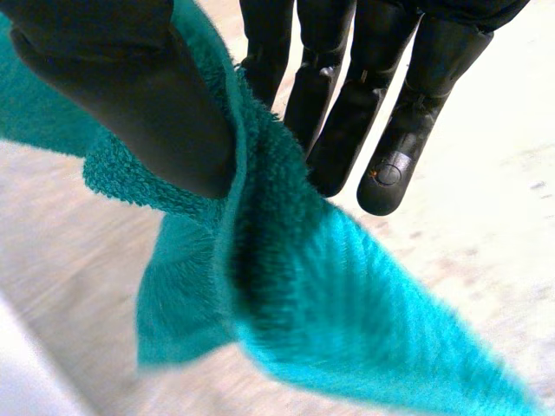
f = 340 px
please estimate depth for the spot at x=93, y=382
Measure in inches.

The camera is 21.5 in from the spot at x=93, y=382.

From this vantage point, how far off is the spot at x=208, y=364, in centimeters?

The depth is 55.9 cm.

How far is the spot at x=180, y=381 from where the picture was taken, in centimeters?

Roughly 55.2 cm.

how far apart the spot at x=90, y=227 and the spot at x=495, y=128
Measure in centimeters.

approx 78.7 cm

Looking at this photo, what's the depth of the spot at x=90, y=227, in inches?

Close to 23.5 in.

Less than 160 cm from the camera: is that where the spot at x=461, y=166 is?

Yep

